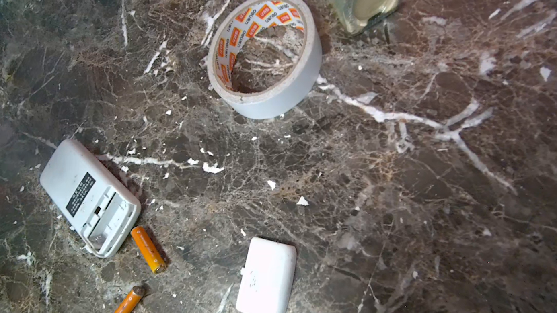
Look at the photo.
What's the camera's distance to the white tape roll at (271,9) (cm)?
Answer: Approximately 22.1 cm.
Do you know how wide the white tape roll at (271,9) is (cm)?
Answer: Approximately 8.7 cm.
